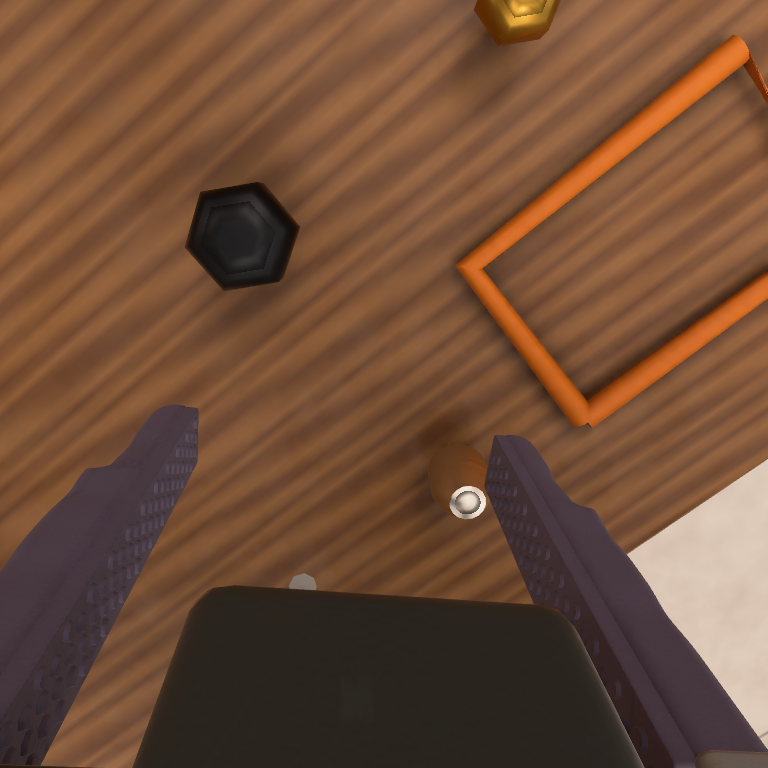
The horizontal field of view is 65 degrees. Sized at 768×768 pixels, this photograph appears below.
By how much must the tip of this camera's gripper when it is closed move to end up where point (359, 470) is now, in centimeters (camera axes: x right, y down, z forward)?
(-0.5, 3.8, 22.1)

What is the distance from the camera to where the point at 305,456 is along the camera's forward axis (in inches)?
15.15

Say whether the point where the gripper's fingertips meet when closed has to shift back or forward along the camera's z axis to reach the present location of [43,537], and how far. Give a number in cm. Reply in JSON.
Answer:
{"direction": "back", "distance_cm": 6.7}

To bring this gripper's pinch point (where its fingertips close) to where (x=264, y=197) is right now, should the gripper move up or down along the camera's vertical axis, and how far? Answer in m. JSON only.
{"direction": "up", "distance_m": 0.104}

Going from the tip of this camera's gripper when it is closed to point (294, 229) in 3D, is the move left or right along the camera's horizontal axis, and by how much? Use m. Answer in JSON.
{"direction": "left", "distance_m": 0.032}

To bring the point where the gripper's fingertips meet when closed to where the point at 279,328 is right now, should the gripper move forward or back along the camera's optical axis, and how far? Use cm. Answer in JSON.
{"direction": "forward", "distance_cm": 19.3}

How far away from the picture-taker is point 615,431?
38.7 centimetres

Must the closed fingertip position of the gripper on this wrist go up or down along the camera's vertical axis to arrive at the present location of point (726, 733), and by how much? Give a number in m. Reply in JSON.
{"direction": "down", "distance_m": 0.028}

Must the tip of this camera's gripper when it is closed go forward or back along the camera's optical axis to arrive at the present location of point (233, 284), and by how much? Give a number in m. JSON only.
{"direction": "forward", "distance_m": 0.122}

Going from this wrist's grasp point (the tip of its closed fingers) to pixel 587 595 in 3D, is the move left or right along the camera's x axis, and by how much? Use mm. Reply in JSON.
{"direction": "right", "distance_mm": 46}

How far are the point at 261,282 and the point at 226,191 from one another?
44 mm

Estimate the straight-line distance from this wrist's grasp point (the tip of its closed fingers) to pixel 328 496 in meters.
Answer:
0.234

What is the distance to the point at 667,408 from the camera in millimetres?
383

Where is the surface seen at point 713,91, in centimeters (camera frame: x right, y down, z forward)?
(18.1, -16.1, 33.1)

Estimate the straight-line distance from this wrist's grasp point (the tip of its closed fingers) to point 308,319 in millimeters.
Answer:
203

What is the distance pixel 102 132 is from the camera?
32.7 cm

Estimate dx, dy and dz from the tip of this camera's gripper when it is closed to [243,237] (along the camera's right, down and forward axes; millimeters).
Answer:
(-55, -86, 112)

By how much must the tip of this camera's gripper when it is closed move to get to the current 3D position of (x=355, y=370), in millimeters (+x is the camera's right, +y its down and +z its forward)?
(-7, -26, 202)

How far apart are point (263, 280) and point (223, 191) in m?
0.044

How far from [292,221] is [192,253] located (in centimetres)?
5.0
